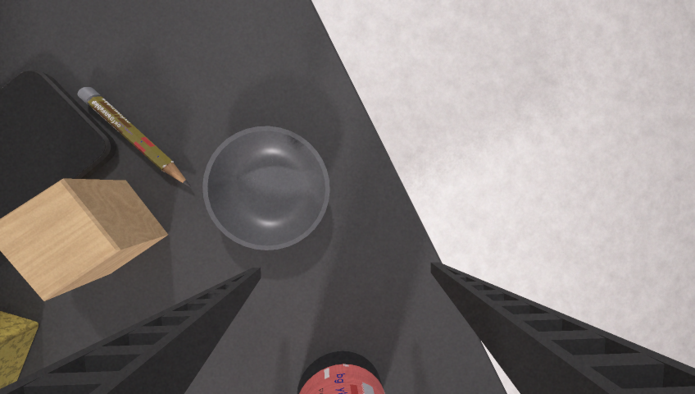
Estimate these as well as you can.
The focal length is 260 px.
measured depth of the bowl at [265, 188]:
185mm
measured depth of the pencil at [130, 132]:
170mm
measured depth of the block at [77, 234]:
135mm
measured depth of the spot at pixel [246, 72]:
184mm
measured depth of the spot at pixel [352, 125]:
194mm
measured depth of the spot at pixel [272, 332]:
194mm
